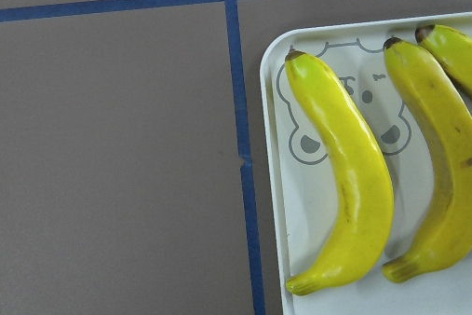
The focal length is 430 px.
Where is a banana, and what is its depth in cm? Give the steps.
Pixel: (353, 249)
Opposite edges: (339, 79), (339, 284)
Apparent size = 284 - 79 = 205 px
Physical size: about 16.0 cm
Distance from the camera = focal length * physical size / apparent size = 430 * 16.0 / 205 = 33.6 cm
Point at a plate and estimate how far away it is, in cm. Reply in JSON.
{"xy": [456, 291], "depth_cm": 37.0}
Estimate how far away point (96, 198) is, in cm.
35.2
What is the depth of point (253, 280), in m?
0.360
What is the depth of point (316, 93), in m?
0.328
